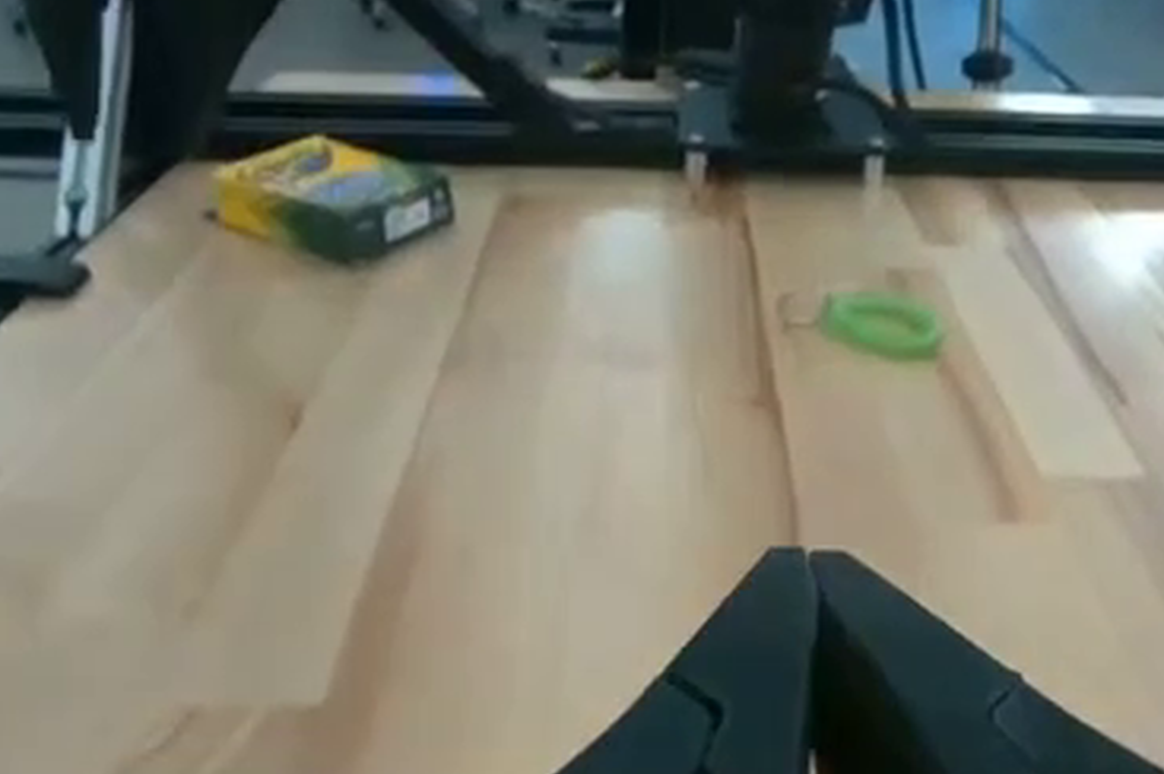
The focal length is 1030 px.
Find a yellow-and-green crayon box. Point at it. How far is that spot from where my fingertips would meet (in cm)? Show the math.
Where the fingertips would meet: pixel (822, 587), depth ≈ 10.9 cm
Yellow-and-green crayon box: pixel (331, 195), depth ≈ 50.6 cm
Ahead = object depth − fingertip depth = 50.6 − 10.9 = 39.7 cm
Right of the fingertips ≈ -20.4 cm
Down from the fingertips ≈ -12.6 cm
Straight-line distance = √(ahead² + right² + down²) = √(39.7² + (-20.4)² + (-12.6)²) = 46.4 cm
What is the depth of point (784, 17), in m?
0.590
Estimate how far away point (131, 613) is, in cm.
30.4
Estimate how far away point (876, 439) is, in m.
0.395
